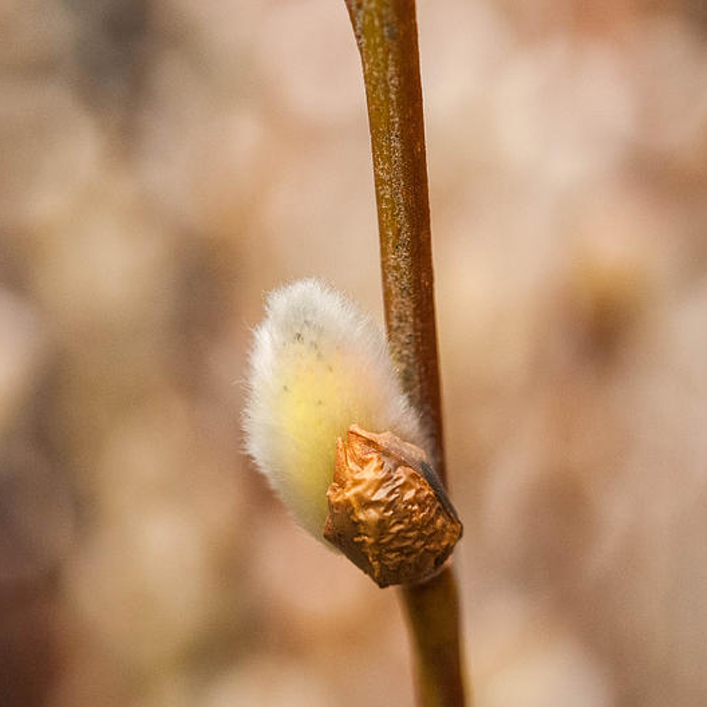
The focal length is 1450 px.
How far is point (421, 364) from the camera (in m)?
0.068
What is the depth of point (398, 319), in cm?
6.7
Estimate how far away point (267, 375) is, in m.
0.067
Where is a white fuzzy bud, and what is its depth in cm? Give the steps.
Pixel: (316, 393)
Endpoints: (303, 526), (324, 285)
Apparent span = sqrt((324 - 303)^2 + (526 - 285)^2) = 242 px
True span: about 1.1 cm
Distance from the camera = focal length * true span / apparent span = 1450 * 1.1 / 242 = 6.6 cm
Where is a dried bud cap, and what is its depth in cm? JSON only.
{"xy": [388, 509], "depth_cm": 6.3}
